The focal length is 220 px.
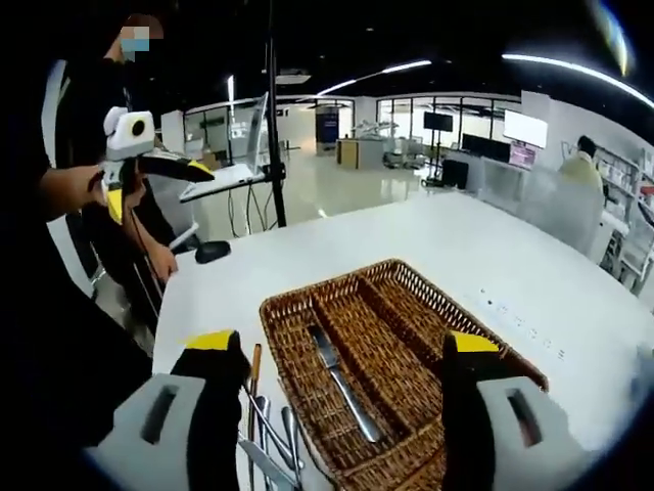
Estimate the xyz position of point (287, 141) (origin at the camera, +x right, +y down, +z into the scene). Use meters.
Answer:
(-1.586, -3.026, 6.121)

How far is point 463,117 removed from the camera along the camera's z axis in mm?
4268

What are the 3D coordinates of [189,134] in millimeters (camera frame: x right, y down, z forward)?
(-4659, -3260, 4973)

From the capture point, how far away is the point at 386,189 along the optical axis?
383.5cm

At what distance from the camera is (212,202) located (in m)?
3.49

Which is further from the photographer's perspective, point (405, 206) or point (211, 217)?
point (211, 217)

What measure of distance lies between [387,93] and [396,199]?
4.36 m

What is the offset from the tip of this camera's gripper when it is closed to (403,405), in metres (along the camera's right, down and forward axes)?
(0.065, 0.143, 0.063)

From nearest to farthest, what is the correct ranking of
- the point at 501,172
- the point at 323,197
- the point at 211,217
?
the point at 501,172 → the point at 211,217 → the point at 323,197

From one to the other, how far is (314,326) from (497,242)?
557mm

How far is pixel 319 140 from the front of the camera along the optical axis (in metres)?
6.18

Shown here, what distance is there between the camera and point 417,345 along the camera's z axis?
0.25 metres

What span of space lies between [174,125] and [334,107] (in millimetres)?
5088

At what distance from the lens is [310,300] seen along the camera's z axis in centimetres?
33.5

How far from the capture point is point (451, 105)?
440.3 centimetres

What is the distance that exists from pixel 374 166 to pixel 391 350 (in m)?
5.36

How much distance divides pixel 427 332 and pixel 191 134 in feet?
24.61

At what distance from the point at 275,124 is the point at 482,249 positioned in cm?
78.0

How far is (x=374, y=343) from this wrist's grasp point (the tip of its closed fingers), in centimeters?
18.2

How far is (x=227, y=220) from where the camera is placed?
2.77m

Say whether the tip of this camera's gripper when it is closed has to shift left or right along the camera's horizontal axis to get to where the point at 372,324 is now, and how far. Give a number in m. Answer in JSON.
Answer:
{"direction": "right", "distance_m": 0.041}

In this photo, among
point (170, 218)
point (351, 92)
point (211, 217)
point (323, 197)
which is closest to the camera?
point (170, 218)

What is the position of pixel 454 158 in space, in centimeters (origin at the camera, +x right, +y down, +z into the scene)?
(247.1, -172.6, 391.3)

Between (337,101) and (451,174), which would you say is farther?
(337,101)

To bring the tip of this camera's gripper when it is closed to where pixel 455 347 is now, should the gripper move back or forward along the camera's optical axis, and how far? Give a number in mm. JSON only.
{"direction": "back", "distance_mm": 43}

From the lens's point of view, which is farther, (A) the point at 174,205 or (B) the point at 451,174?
(B) the point at 451,174

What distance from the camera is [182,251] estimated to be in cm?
73.9
